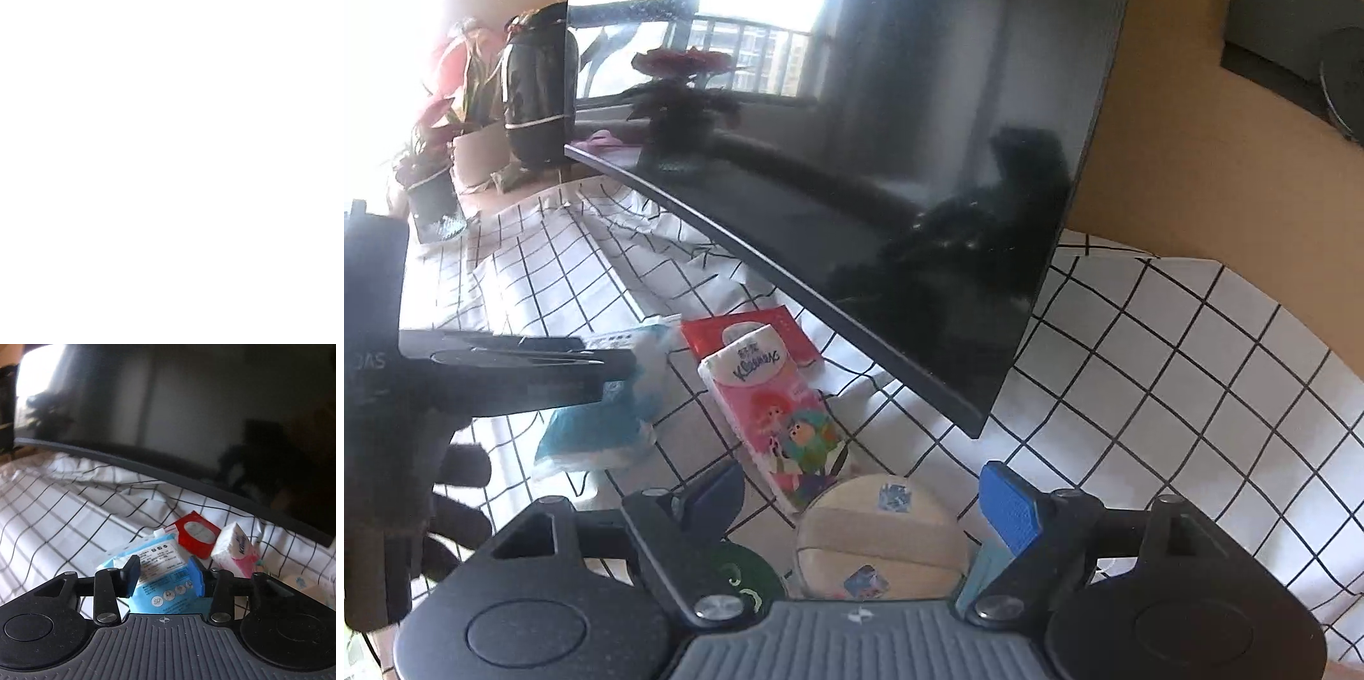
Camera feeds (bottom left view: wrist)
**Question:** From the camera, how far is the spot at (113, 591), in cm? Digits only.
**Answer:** 7.7

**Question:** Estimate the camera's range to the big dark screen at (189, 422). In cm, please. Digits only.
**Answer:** 23.0

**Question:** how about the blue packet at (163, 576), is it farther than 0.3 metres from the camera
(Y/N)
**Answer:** N

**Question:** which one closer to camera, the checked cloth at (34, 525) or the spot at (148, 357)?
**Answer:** spot at (148, 357)

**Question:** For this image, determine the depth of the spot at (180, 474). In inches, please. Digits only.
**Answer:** 10.5

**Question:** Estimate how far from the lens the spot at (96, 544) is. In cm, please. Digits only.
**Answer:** 22.8

